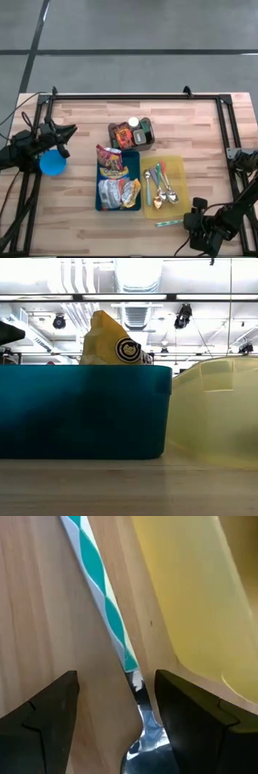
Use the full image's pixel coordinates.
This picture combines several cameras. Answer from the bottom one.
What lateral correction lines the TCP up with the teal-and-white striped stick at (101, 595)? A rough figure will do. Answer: Left by 9 mm.
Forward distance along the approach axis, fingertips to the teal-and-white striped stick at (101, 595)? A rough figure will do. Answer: 15 mm.
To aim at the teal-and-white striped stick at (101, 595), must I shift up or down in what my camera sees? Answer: Up.
